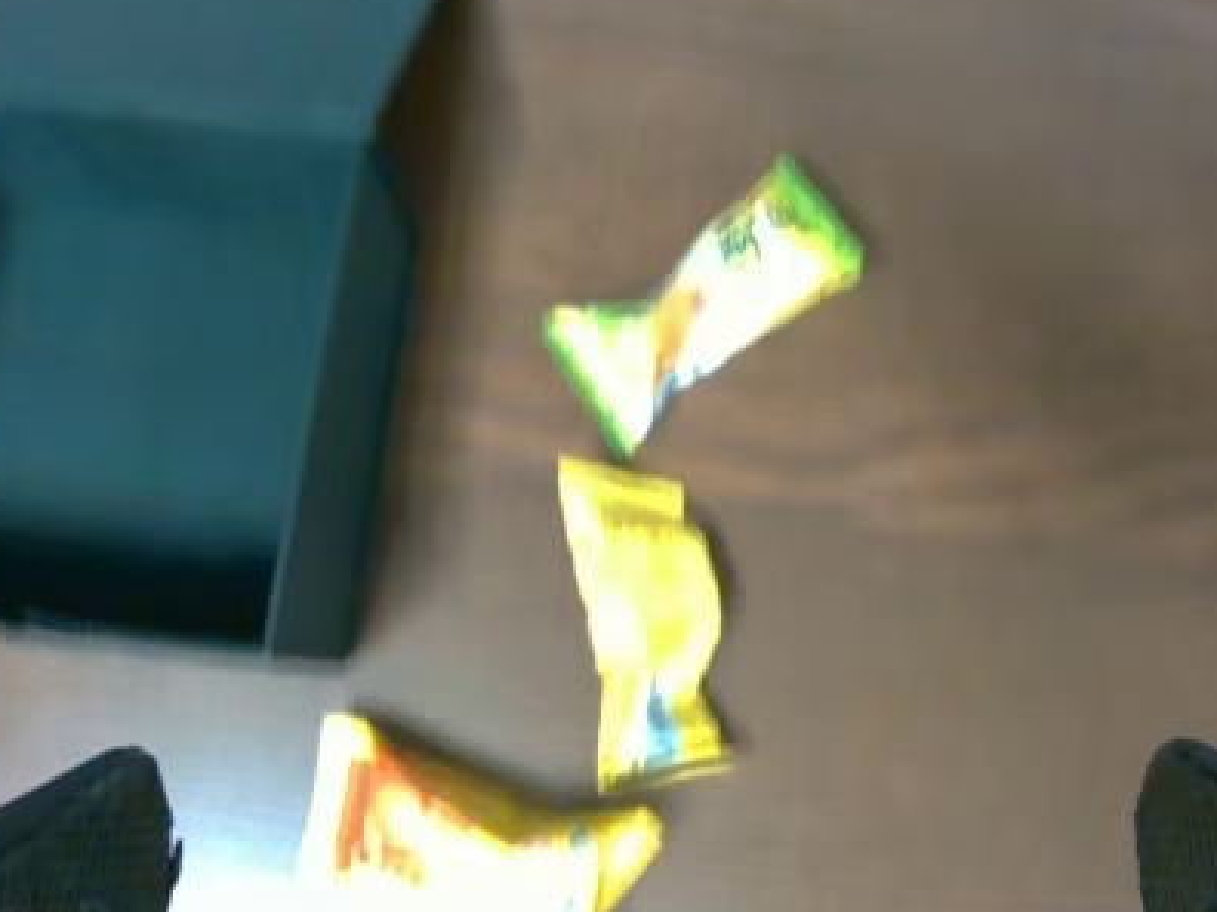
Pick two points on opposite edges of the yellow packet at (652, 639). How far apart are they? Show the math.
Physical size ≈ 11.0 cm
Edges: (630, 476), (671, 778)
Apparent size = sqrt((671 - 630)^2 + (778 - 476)^2) = 305 px
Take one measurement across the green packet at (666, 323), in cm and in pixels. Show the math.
Physical size ≈ 12.2 cm
Edges: (580, 389), (828, 201)
Apparent size = sqrt((828 - 580)^2 + (389 - 201)^2) = 311 px
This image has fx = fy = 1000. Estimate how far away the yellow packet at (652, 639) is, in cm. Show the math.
Distance = focal length * physical size / apparent size = 1000 * 11.0 / 305 = 36.1 cm
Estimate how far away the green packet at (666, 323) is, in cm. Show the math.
Distance = focal length * physical size / apparent size = 1000 * 12.2 / 311 = 39.2 cm
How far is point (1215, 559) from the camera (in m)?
0.384
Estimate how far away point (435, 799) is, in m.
0.341
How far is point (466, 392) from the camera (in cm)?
40.1
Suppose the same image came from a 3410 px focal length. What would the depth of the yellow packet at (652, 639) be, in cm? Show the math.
Distance = focal length * physical size / apparent size = 3410 * 11.0 / 305 = 123.0 cm
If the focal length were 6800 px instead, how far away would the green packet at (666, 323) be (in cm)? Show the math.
Distance = focal length * physical size / apparent size = 6800 * 12.2 / 311 = 266.8 cm
